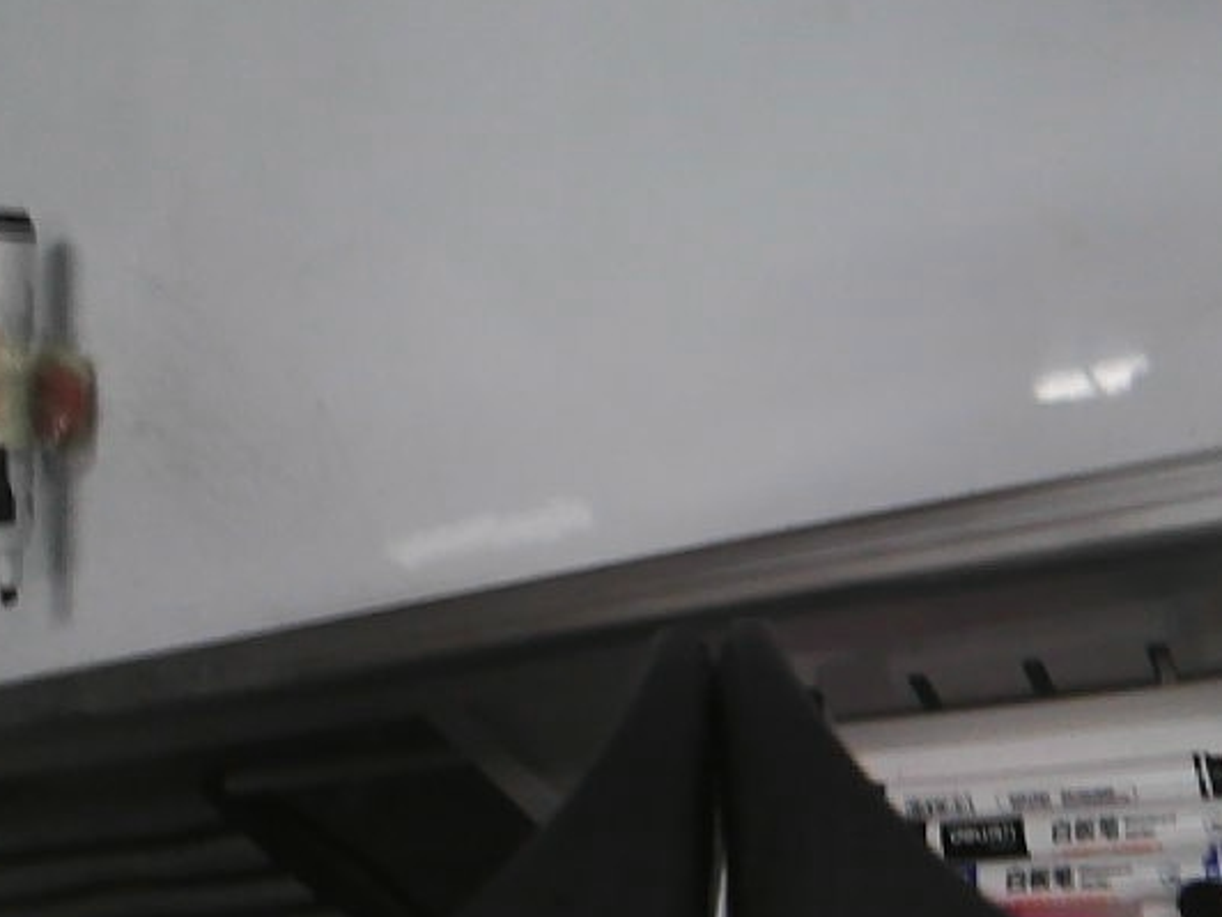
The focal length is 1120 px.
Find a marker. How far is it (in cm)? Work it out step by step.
Pixel: (10, 256)
Opposite edges: (4, 603), (8, 210)
Apparent size = √((8 − 4)² + (603 − 210)²) = 393 px
True size ≈ 14.2 cm
Depth = focal length × true size ÷ apparent size = 1120 × 14.2 ÷ 393 = 40.5 cm
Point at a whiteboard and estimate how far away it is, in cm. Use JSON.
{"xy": [527, 226], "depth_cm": 31.9}
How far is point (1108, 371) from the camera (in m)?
0.263
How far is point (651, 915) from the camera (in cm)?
6.7
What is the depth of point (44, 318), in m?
0.394
